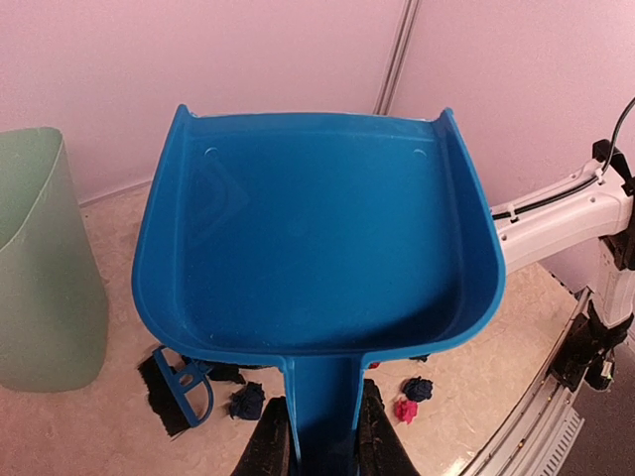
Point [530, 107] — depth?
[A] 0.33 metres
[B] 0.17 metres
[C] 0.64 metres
[C]
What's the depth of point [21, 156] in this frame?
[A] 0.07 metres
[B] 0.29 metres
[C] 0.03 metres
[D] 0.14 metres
[B]
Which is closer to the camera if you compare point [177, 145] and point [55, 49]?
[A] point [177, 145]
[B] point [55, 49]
[A]
